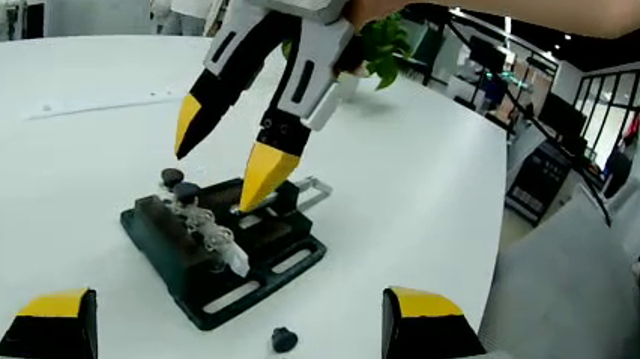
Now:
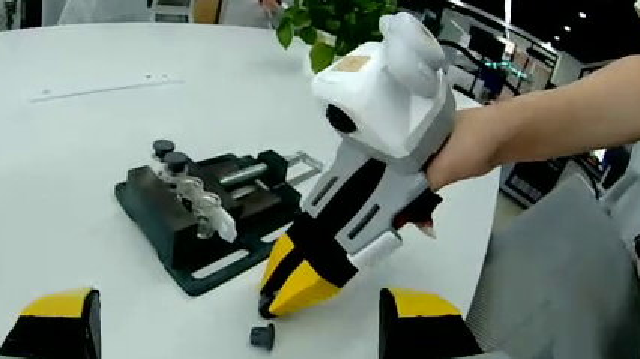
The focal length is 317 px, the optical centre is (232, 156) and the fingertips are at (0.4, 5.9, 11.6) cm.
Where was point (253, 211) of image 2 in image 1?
[264, 241]
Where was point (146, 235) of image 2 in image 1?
[155, 267]
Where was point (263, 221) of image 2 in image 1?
[274, 250]
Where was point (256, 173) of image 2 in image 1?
[267, 201]
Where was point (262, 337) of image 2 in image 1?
out of view
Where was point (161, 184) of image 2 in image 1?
[170, 215]
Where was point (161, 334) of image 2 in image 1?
out of view
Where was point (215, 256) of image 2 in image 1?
[226, 288]
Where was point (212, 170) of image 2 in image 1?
[222, 198]
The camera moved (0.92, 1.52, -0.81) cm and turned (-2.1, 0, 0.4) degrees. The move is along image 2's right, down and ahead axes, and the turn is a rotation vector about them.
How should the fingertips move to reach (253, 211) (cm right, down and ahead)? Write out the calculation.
Same point in image 1: (264, 241)
Lens distortion: too large to triangulate
Estimated depth ≈ 27.0 cm
Right of the camera = (x − centre x) × depth / focal length = (253 − 232) × 27.0 / 317 = 1.8 cm
Down from the camera = (y − centre y) × depth / focal length = (211 − 156) × 27.0 / 317 = 4.7 cm
From the fingertips = (right, down, depth) − fingertips = (1.8, 4.7, 27.0) − (0.4, 5.9, 11.6) = (1.4, -1.2, 15.4) cm
Between the fingers? no
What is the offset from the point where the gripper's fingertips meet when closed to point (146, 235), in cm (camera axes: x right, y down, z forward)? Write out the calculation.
Same point in image 1: (155, 267)
Lens distortion: too large to triangulate
Estimated depth ≈ 24.6 cm
Right of the camera ≈ -7.0 cm
Down from the camera ≈ 6.4 cm
From the fingertips = (right, down, depth) − fingertips = (-7.0, 6.4, 24.6) − (0.4, 5.9, 11.6) = (-7.4, 0.5, 13.0) cm
Between the fingers? no
